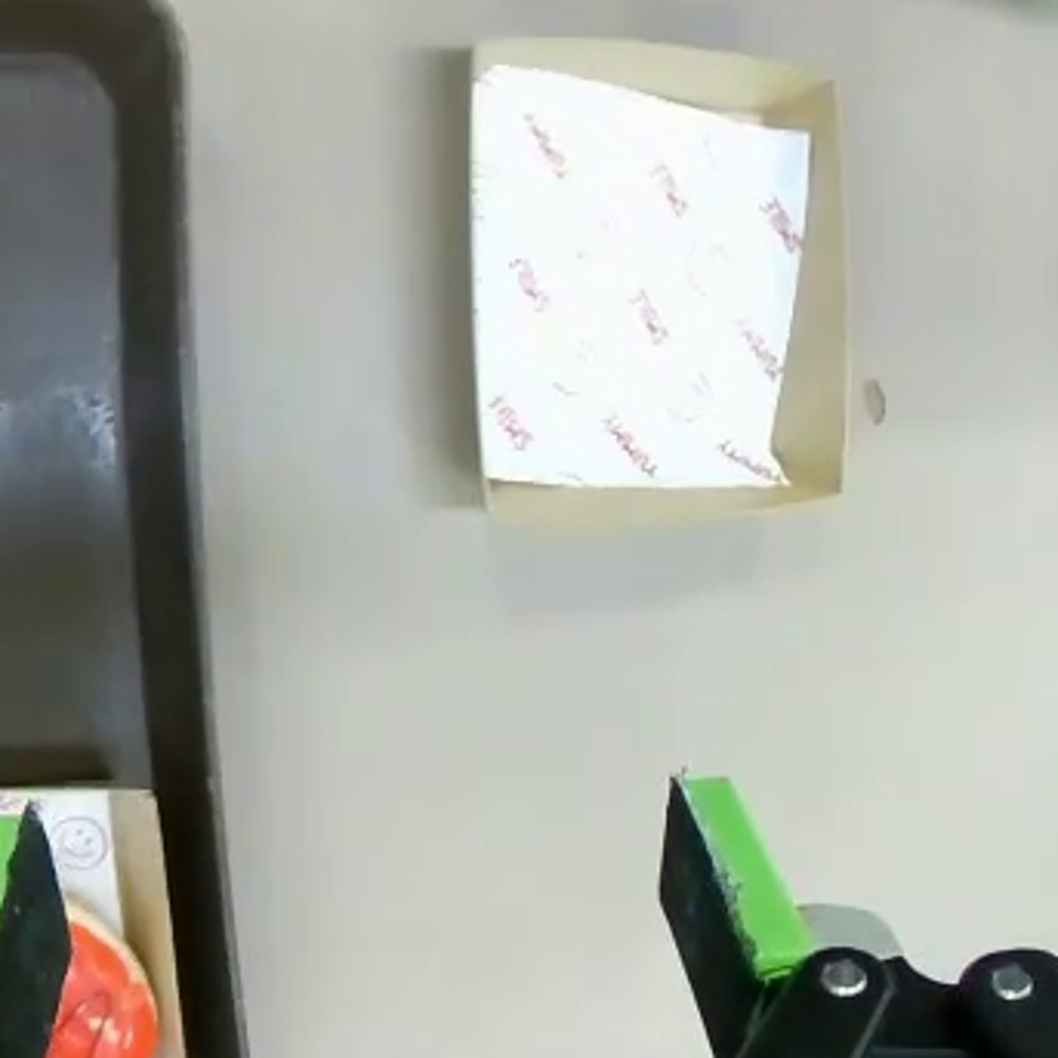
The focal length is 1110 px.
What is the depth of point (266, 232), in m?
0.324
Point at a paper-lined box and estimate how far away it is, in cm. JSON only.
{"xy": [655, 180], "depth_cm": 35.5}
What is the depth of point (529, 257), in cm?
34.6
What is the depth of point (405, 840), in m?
0.357
